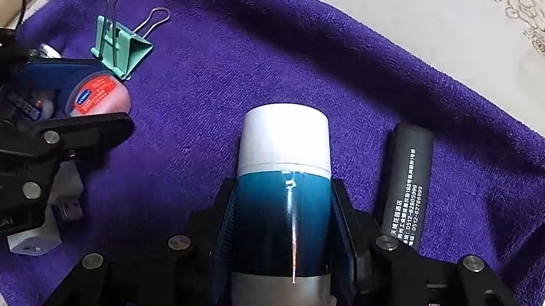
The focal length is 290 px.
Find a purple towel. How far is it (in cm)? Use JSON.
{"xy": [238, 45], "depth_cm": 16.2}
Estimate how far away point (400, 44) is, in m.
0.17
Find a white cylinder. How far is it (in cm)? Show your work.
Position in the image: (283, 137)
Endpoints: (241, 139), (329, 141)
Span in pixels = √((329 − 241)² + (141 − 139)²) = 88 px
Real span ≈ 3.3 cm
Distance from the camera = focal length × real span ÷ span in pixels = 290 × 3.3 ÷ 88 = 10.9 cm
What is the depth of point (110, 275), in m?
0.06
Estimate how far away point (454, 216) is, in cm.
11.8
